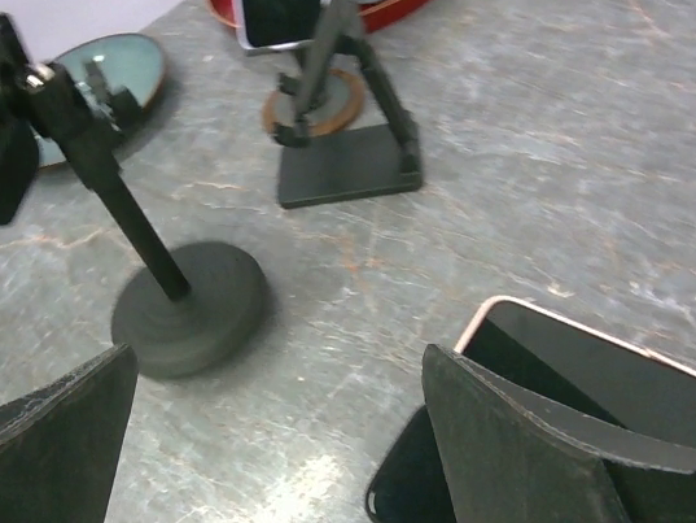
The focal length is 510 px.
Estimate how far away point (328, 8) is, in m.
0.305
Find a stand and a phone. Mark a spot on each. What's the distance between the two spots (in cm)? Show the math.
Stand: pixel (367, 162), depth ≈ 39.5 cm
Phone: pixel (278, 8), depth ≈ 38.6 cm
Offset in the image plane ≈ 13.6 cm
Depth offset = 39.5 − 38.6 = 0.9 cm
Total distance = √(offset in the image plane² + depth offset²) = √(13.6² + 0.9²) = 13.6 cm
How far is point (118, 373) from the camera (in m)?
0.135
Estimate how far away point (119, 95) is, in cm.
24.5
